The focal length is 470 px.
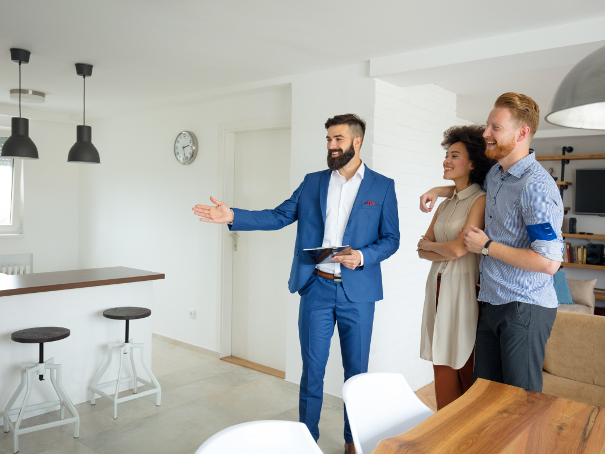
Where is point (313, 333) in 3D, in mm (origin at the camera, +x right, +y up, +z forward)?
(54, -539, 2381)

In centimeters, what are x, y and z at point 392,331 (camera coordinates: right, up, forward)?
(66, -76, 348)

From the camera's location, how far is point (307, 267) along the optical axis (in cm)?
240

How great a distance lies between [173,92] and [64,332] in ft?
8.05

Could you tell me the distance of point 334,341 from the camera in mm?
3297

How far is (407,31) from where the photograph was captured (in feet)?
8.75

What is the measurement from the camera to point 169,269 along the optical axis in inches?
190

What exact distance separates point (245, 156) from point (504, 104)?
2.85m

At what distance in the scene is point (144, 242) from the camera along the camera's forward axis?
5078mm

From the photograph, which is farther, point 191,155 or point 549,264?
point 191,155

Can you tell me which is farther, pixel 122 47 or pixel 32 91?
pixel 32 91

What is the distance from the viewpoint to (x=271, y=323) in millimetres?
4124

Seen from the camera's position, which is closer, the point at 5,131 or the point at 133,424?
the point at 133,424

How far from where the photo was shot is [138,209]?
5.12 meters

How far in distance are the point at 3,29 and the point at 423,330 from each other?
293cm

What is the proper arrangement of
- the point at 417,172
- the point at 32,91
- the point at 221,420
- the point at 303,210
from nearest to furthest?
the point at 303,210 → the point at 221,420 → the point at 417,172 → the point at 32,91

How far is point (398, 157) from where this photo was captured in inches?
135

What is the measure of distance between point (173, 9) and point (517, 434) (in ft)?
7.86

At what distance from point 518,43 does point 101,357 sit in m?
3.32

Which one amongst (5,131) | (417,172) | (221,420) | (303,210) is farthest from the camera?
(5,131)

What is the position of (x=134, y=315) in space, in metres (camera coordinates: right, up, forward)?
(-1.11, -0.58, 3.10)

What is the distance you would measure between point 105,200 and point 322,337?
4.04 metres

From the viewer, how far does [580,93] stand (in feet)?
3.24
